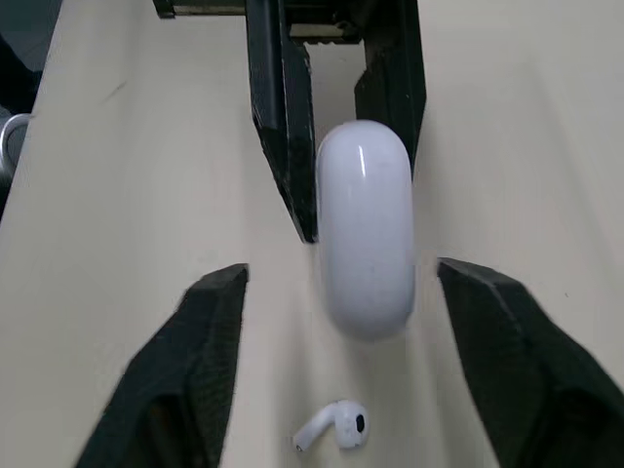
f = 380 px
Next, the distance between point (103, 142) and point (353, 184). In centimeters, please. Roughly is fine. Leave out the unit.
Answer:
16
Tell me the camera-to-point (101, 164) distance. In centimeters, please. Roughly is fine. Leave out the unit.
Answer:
19
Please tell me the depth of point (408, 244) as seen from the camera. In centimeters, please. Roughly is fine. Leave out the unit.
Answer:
9
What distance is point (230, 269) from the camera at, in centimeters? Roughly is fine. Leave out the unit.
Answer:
10
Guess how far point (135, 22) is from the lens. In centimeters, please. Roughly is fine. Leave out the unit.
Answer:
21
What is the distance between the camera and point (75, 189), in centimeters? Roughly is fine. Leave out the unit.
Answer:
18
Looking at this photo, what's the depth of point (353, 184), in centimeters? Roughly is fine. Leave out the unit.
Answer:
9
